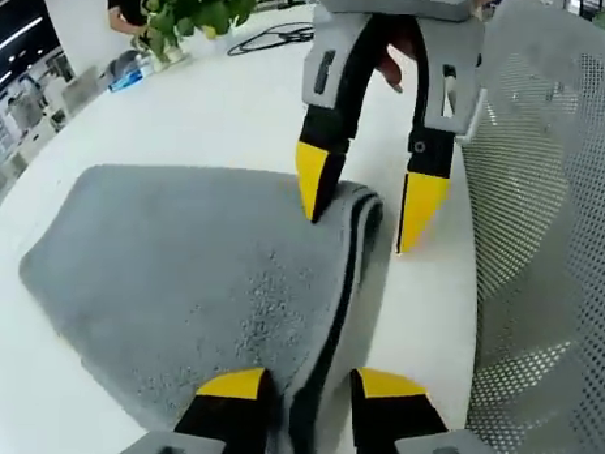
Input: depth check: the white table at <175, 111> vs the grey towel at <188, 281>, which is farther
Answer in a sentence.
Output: For the white table at <175, 111> versus the grey towel at <188, 281>, the deeper object is the white table.
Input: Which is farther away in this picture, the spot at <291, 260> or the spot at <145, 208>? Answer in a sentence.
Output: In terms of distance to the camera, between the spot at <291, 260> and the spot at <145, 208> the larger belongs to the spot at <145, 208>.
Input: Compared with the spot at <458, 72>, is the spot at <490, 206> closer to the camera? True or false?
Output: false
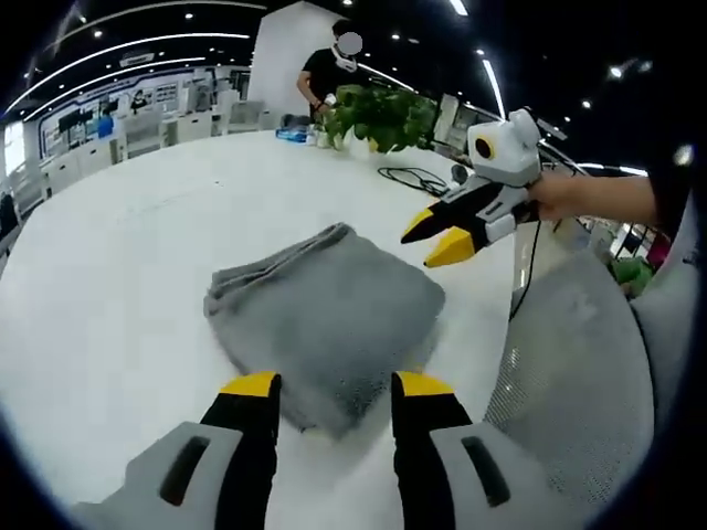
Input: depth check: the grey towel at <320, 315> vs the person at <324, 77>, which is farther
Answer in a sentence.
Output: For the grey towel at <320, 315> versus the person at <324, 77>, the deeper object is the person.
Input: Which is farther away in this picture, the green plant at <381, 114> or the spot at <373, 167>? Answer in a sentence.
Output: In terms of distance to the camera, between the green plant at <381, 114> and the spot at <373, 167> the larger belongs to the spot at <373, 167>.
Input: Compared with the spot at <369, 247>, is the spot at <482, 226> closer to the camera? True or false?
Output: true
